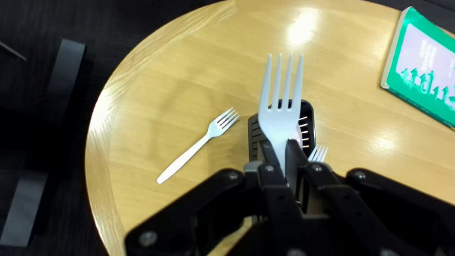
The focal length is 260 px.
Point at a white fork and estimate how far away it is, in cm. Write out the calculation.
Position in the image: (218, 126)
Opposite edges: (157, 182), (235, 111)
Apparent span = √((235 - 157)² + (182 - 111)²) = 105 px
Physical span ≈ 17.3 cm
Depth = focal length · physical span / apparent span = 260 · 17.3 / 105 = 42.8 cm
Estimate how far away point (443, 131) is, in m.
0.59
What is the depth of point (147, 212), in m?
0.39
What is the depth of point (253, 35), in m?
0.48
